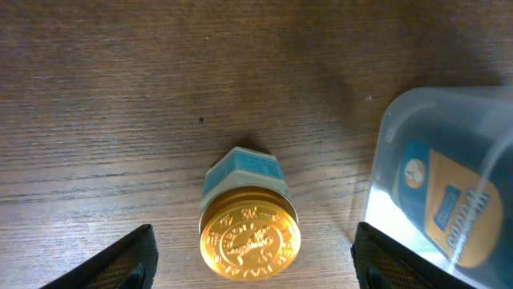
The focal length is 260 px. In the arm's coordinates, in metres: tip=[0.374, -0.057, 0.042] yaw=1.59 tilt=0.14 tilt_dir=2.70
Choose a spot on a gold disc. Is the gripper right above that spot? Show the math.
Gold disc: pixel (250, 235)
Going straight down, the gripper lands at: (254, 234)
Error right in the image ≈ -0.002 m
Error up in the image ≈ 0.000 m
Image right, in the arm's axes = (cos(yaw), sin(yaw)) = (cos(1.59), sin(1.59)) = (-0.019, 1.000)
Image up, in the arm's axes = (-sin(yaw), cos(yaw)) = (-1.000, -0.019)
Move = error right × image right + error up × image up = -0.002 × (-0.019, 1.000) + 0.000 × (-1.000, -0.019) = (0.000, -0.002) m
New position = tip + move = (0.374, -0.057) + (0.000, -0.002) = (0.374, -0.059) m
Length of the move = √(0.000² + (-0.002)²) = 0.002 m
Lined up (within 0.02 m)? 0.002 < 0.02, so yes
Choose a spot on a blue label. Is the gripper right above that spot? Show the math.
Blue label: pixel (243, 160)
Going straight down, the gripper lands at: (254, 234)
Error right in the image ≈ -0.004 m
Error up in the image ≈ 0.017 m
Image right, in the arm's axes = (cos(yaw), sin(yaw)) = (cos(1.59), sin(1.59)) = (-0.019, 1.000)
Image up, in the arm's axes = (-sin(yaw), cos(yaw)) = (-1.000, -0.019)
Move = error right × image right + error up × image up = -0.004 × (-0.019, 1.000) + 0.017 × (-1.000, -0.019) = (-0.017, -0.004) m
New position = tip + move = (0.374, -0.057) + (-0.017, -0.004) = (0.357, -0.061) m
Length of the move = √((-0.017)² + (-0.004)²) = 0.017 m
Lined up (within 0.02 m)? 0.017 < 0.02, so yes
